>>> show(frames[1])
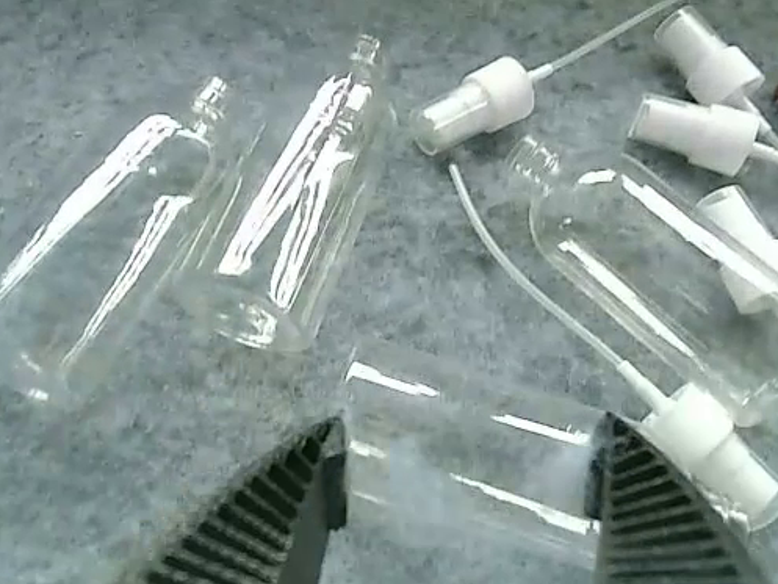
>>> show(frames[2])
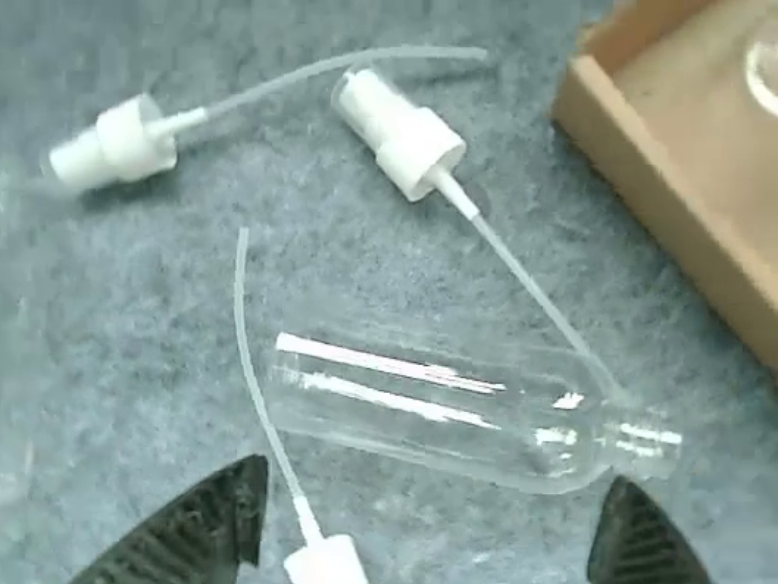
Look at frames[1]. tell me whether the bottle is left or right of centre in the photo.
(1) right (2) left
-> 2
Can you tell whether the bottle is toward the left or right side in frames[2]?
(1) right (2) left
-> 1
